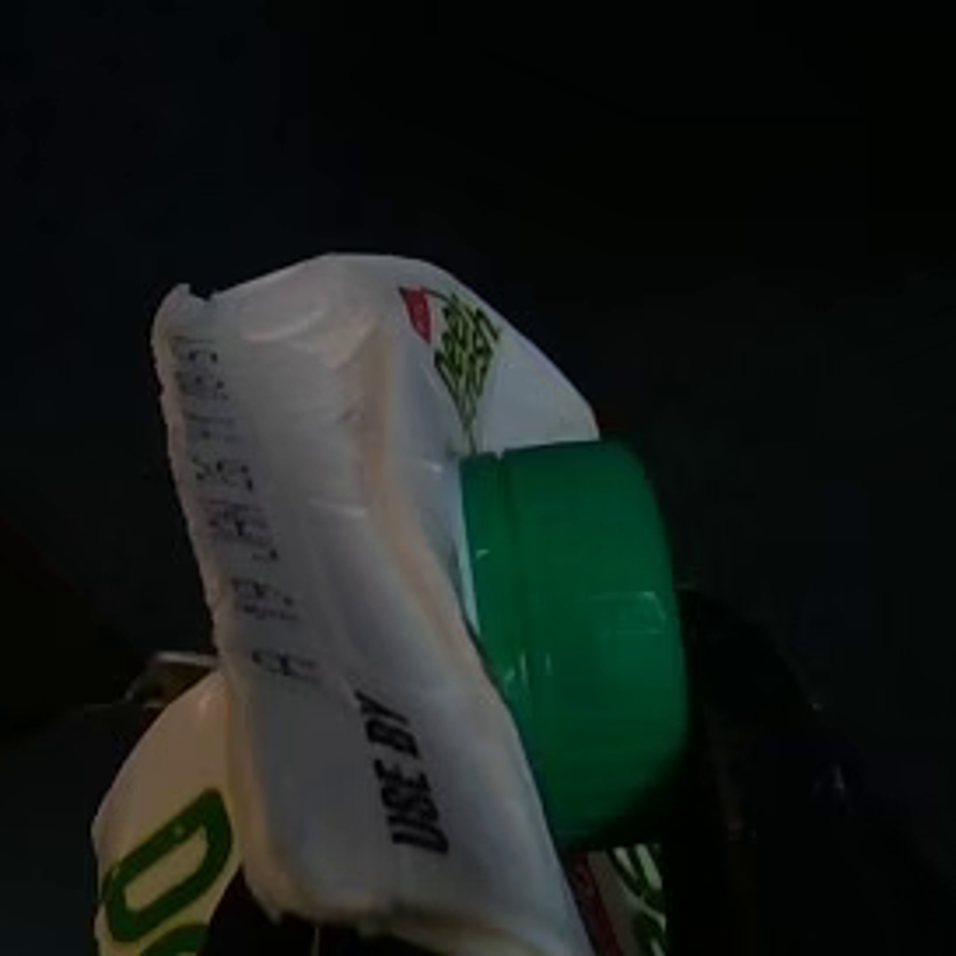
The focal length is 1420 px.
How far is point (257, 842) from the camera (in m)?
0.066
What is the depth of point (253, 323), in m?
0.093
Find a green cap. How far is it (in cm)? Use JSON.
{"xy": [565, 527], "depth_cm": 8.6}
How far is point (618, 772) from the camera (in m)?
0.081
